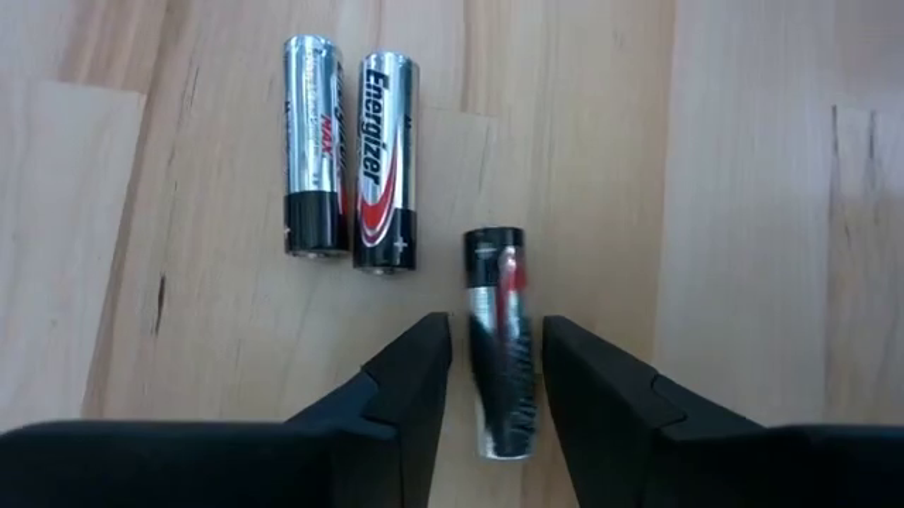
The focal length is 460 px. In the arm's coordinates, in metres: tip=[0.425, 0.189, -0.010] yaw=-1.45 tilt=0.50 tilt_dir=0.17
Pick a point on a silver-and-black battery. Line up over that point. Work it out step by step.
Silver-and-black battery: pixel (495, 244)
Spot straight below the gripper: (498, 338)
Error right in the image ≈ -0.002 m
Error up in the image ≈ 0.017 m
Image right, in the arm's axes = (cos(yaw), sin(yaw)) = (cos(-1.45), sin(-1.45)) = (0.121, -0.993)
Image up, in the arm's axes = (-sin(yaw), cos(yaw)) = (0.993, 0.121)
Move = error right × image right + error up × image up = -0.002 × (0.121, -0.993) + 0.017 × (0.993, 0.121) = (0.017, 0.004) m
Goal = tip + move = (0.425, 0.189) + (0.017, 0.004) = (0.442, 0.193) m
Distance to move = √(0.017² + 0.004²) = 0.017 m
Lined up before the move (within 0.02 m)? 0.017 < 0.02, so yes
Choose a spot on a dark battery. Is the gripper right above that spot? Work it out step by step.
Dark battery: pixel (390, 75)
Spot straight below the gripper: (498, 338)
Error right in the image ≈ -0.022 m
Error up in the image ≈ 0.050 m
Image right, in the arm's axes = (cos(yaw), sin(yaw)) = (cos(-1.45), sin(-1.45)) = (0.121, -0.993)
Image up, in the arm's axes = (-sin(yaw), cos(yaw)) = (0.993, 0.121)
Move = error right × image right + error up × image up = -0.022 × (0.121, -0.993) + 0.050 × (0.993, 0.121) = (0.047, 0.028) m
Goal = tip + move = (0.425, 0.189) + (0.047, 0.028) = (0.472, 0.217) m
Distance to move = √(0.047² + 0.028²) = 0.055 m
Lined up (within 0.02 m)? 0.055 ≥ 0.02, so no
